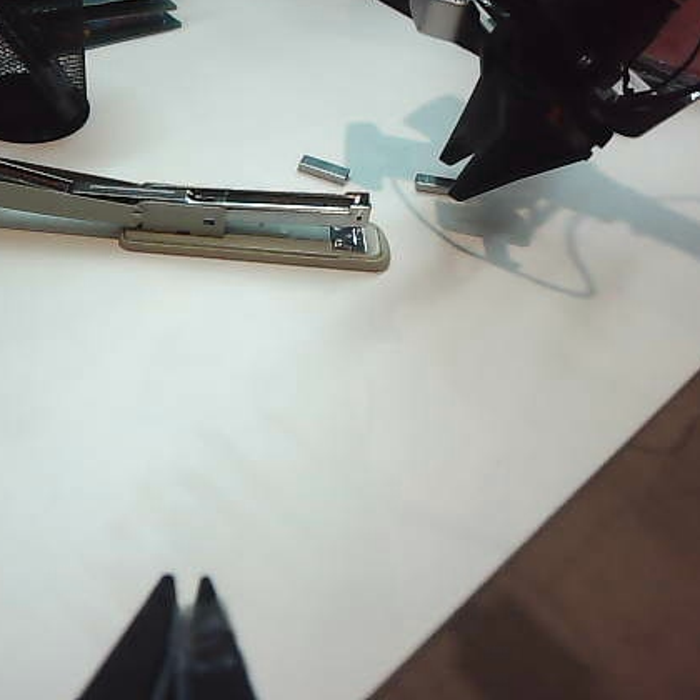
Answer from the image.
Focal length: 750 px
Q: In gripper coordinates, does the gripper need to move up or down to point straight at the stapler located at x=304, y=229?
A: down
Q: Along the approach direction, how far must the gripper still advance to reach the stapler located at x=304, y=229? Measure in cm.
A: roughly 35.0 cm
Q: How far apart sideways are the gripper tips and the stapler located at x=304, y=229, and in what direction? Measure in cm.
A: 3.3 cm to the right
